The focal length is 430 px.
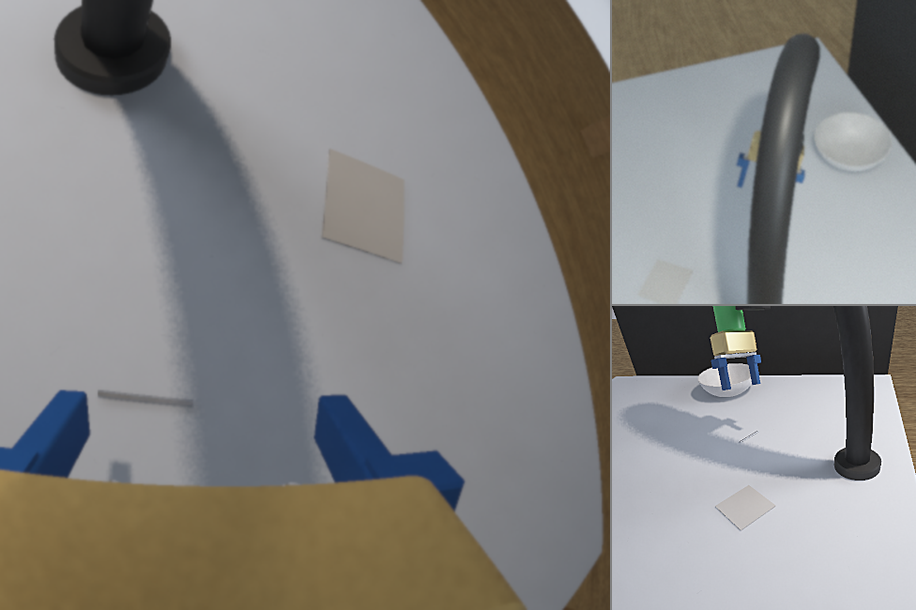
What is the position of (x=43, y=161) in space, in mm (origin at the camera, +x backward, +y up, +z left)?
(-238, 99, 170)

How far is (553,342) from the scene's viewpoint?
477 millimetres

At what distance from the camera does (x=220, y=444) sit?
0.901 ft

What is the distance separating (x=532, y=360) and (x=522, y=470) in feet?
0.400

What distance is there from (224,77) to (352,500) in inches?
13.08

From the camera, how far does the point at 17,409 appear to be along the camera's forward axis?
0.215 meters

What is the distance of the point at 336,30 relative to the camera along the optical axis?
14.85 inches

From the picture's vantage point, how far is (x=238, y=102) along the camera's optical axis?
312mm

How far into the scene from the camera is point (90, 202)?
0.251m

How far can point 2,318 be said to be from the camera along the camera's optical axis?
0.710ft

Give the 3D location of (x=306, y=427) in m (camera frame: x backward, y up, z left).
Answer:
(-0.306, -0.088, -0.003)

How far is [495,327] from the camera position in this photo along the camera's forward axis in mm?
419

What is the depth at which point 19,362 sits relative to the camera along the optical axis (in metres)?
0.219

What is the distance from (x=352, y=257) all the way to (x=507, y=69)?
2.068 metres

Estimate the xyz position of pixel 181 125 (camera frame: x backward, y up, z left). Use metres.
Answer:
(-0.288, 0.133, 0.086)
